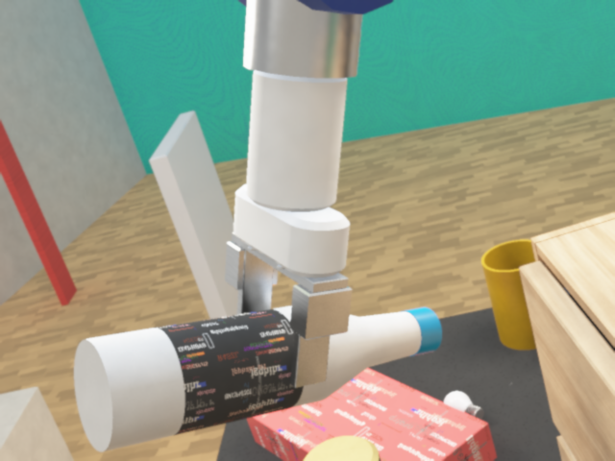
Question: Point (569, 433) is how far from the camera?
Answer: 476 mm.

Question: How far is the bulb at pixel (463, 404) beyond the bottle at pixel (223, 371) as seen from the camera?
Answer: 410 mm.

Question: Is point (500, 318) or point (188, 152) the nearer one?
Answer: Point (500, 318).

